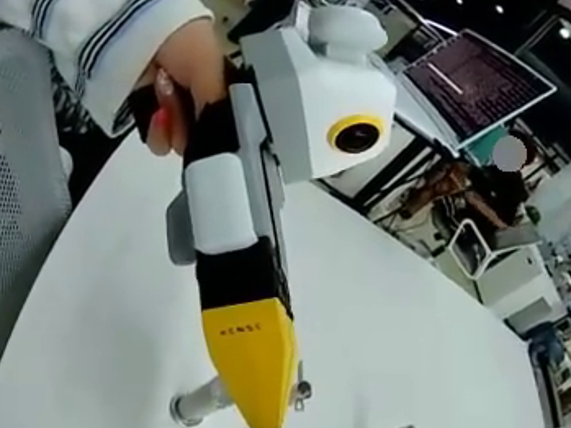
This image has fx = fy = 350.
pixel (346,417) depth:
0.29 m
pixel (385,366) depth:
0.37 m
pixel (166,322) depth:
0.25 m
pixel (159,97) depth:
0.15 m
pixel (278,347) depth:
0.10 m
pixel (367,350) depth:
0.37 m
